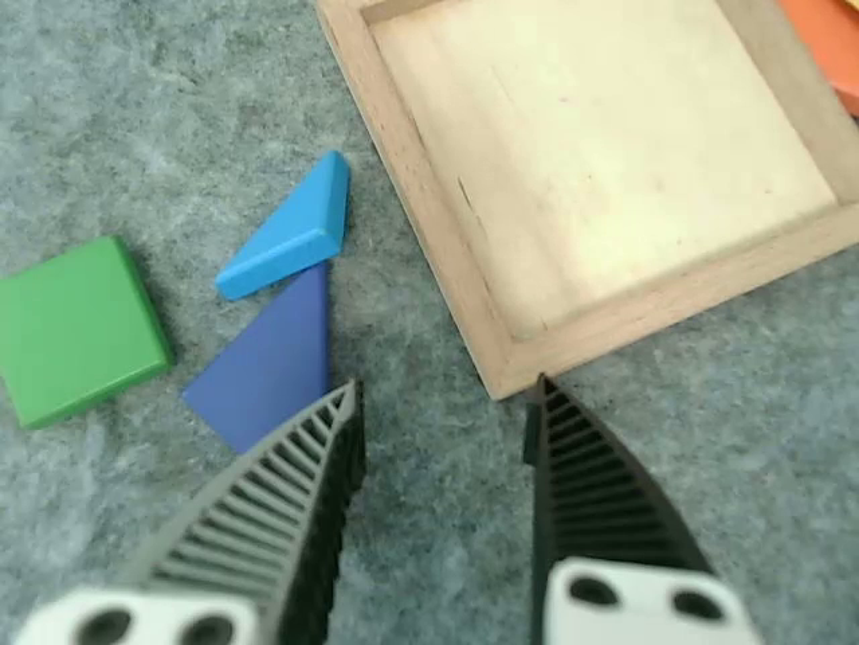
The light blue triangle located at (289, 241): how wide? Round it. around 2 centimetres
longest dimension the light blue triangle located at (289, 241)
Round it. around 4 centimetres
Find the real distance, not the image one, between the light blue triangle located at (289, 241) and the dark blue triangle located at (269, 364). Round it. around 3 centimetres
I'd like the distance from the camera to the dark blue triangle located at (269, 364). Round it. around 15 centimetres
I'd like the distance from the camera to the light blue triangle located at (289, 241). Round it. around 15 centimetres
